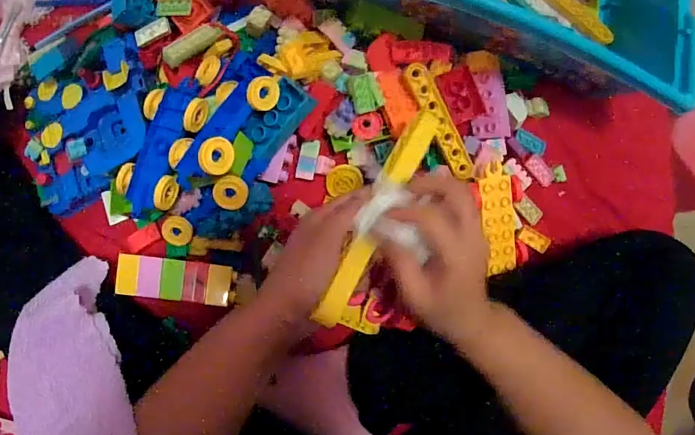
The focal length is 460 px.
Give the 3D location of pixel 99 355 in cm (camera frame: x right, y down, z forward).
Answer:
(-18.4, 9.0, 29.0)

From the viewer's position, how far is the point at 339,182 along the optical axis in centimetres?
41.3

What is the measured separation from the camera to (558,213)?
0.444m

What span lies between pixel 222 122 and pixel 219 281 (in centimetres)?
12.5

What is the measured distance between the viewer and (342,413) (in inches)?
15.14

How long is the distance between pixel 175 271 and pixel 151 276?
2.0cm

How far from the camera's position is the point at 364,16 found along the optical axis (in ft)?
1.234

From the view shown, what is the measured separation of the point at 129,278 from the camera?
0.336 m

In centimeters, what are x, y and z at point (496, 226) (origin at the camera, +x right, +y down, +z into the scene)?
(13.7, 0.6, 40.8)

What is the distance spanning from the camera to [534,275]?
42.7 cm

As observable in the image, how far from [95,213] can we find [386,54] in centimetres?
29.6

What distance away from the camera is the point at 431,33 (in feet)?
1.273

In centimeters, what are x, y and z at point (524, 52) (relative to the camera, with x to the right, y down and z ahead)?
(15.4, -15.8, 38.2)

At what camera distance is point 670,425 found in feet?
3.668

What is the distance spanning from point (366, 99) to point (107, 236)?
0.851ft

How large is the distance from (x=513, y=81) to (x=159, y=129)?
33.0cm

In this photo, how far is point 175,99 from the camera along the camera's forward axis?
353 millimetres
